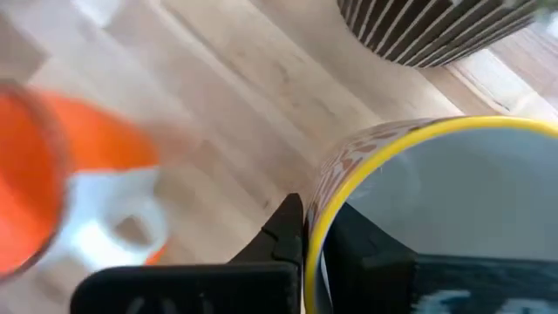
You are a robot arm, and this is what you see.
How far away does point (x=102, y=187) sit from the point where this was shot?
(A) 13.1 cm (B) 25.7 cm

(A)

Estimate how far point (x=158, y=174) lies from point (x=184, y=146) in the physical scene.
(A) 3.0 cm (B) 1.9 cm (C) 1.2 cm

(A)

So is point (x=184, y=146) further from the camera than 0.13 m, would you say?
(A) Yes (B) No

(A)

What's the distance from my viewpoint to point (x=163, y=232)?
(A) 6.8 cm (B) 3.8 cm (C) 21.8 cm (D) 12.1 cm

(C)

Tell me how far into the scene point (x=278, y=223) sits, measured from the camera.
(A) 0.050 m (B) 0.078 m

(B)

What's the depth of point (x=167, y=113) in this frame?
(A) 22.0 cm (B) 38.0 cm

(A)

